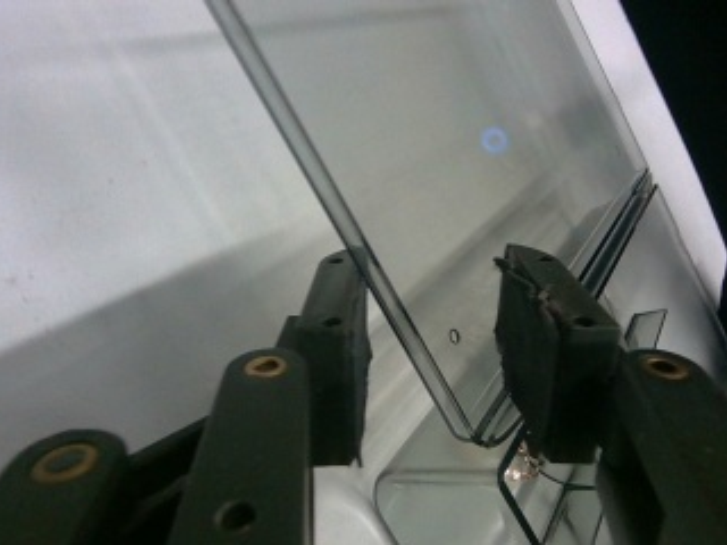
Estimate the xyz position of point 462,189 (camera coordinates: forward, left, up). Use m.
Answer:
(0.187, -0.038, 0.032)

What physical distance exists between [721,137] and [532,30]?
0.29m

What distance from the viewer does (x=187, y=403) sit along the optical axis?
0.10 meters

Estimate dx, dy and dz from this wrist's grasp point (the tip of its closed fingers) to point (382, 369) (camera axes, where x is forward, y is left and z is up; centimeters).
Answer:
(2.4, 1.0, -1.9)

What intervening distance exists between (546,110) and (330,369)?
9.35 inches

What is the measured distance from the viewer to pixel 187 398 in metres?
0.10

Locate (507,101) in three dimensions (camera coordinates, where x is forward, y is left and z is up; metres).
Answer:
(0.233, -0.069, 0.082)

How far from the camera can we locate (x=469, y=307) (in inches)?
6.67

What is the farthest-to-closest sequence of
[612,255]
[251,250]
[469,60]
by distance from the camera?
[469,60]
[612,255]
[251,250]

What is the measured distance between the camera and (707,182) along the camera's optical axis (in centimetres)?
45.6

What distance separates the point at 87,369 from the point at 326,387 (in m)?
0.05

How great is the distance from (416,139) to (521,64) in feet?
0.40

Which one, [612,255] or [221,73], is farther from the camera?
[612,255]

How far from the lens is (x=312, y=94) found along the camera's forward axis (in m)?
0.14

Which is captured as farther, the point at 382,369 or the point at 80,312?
the point at 382,369

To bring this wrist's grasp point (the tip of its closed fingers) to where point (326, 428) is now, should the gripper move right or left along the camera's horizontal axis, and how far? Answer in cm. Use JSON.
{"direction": "left", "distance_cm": 2.1}

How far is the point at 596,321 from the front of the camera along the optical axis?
0.229ft

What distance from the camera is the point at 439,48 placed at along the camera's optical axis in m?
0.20

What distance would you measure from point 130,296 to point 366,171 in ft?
0.26

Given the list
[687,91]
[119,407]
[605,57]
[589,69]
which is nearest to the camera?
[119,407]

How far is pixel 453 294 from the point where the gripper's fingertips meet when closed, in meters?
0.06

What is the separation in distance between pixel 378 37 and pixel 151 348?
134 mm

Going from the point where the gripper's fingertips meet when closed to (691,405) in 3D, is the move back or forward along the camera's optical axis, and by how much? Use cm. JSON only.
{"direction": "back", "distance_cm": 5.5}

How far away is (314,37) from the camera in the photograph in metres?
0.15

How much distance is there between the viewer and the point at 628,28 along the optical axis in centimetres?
43.5

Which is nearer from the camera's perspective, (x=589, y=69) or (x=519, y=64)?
(x=519, y=64)

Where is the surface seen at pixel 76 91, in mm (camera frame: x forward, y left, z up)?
(105, 60, 38)
